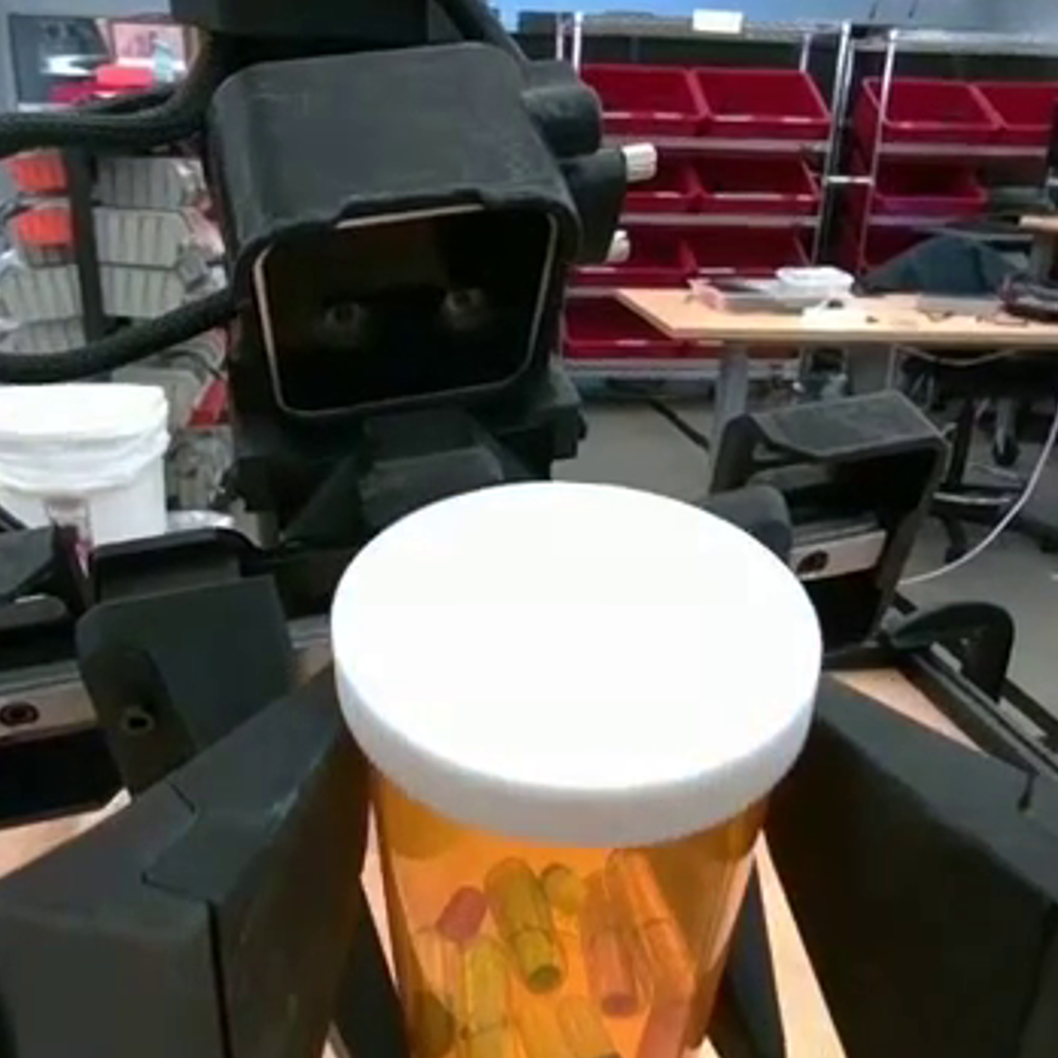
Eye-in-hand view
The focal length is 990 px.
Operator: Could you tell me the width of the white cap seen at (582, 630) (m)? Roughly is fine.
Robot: ~0.04 meters.
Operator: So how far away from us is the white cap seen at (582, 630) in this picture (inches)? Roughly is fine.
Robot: ~4 inches.
